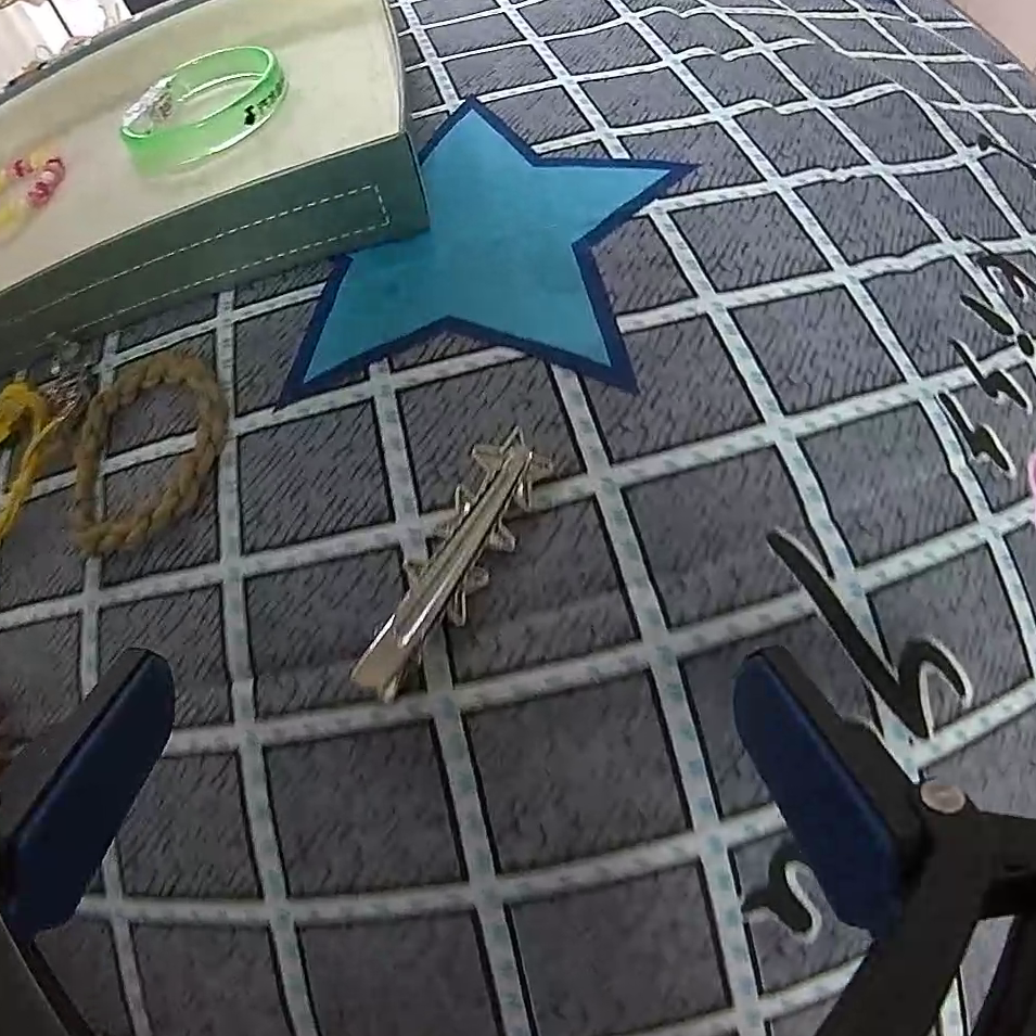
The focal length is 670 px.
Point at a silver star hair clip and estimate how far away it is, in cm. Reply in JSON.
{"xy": [443, 584], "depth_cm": 13.2}
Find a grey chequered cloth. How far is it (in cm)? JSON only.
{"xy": [460, 907], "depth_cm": 10.7}
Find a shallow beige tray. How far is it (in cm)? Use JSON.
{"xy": [321, 21], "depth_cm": 27.8}
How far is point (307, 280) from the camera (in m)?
0.188
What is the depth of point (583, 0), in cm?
24.3
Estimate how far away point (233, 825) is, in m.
0.122
